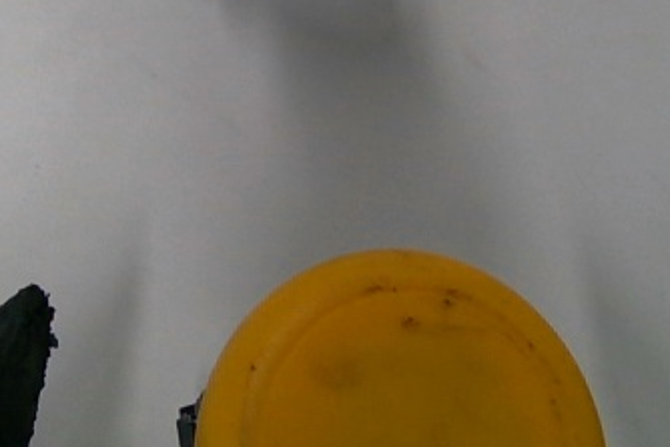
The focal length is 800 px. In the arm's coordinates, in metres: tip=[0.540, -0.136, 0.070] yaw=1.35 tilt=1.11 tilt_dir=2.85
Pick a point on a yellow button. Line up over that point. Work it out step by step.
Yellow button: at (404, 431)
Going straight down, the gripper lands at: (369, 313)
Gap right in the image ≈ -0.003 m
Gap up in the image ≈ -0.020 m
Image right, in the arm's axes = (cos(yaw), sin(yaw)) = (cos(1.35), sin(1.35)) = (0.219, 0.976)
Image up, in the arm's axes = (-sin(yaw), cos(yaw)) = (-0.976, 0.219)
Move = gap right * image right + gap up * image up = -0.003 * (0.219, 0.976) + (-0.020) * (-0.976, 0.219) = (0.019, -0.007) m
New position = tip + move = (0.540, -0.136) + (0.019, -0.007) = (0.559, -0.143) m
Length of the move = sqrt(0.019^2 + (-0.007)^2) = 0.02025 m
Lined up before the move (within 0.02 m)? 0.02025 >= 0.02, so no
